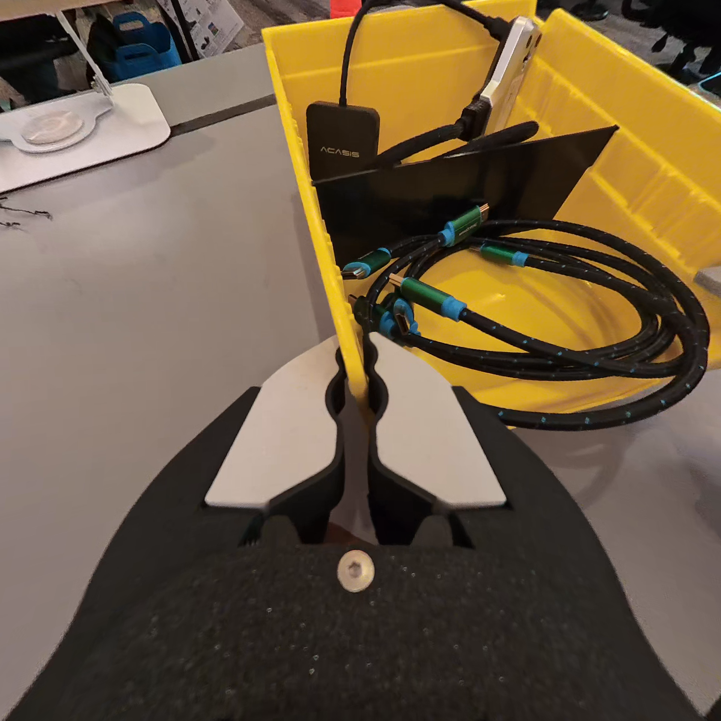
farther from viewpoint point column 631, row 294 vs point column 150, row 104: point column 150, row 104
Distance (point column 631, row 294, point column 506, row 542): 17 centimeters
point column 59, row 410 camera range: 20 centimeters
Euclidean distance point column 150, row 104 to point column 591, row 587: 56 centimeters
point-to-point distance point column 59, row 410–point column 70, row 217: 20 centimeters
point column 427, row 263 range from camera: 22 centimeters
